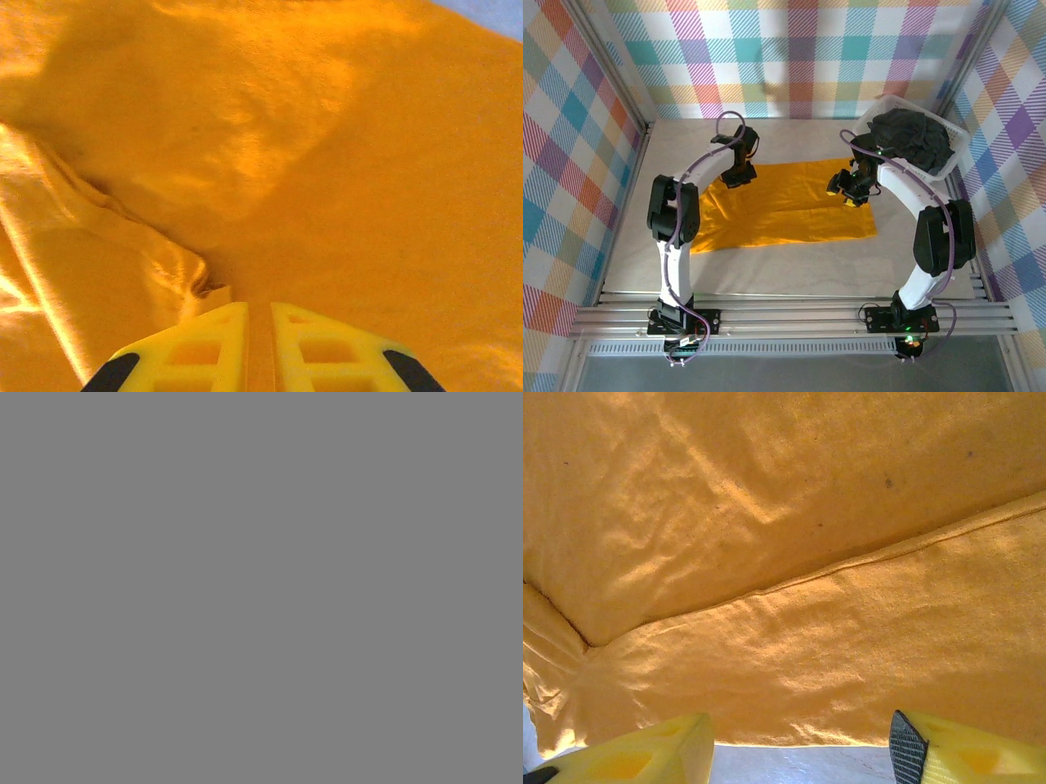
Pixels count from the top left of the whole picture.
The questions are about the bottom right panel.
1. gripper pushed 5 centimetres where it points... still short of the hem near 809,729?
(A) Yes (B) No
A
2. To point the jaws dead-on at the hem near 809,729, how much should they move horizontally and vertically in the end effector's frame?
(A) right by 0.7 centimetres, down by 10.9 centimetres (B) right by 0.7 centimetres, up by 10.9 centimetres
A
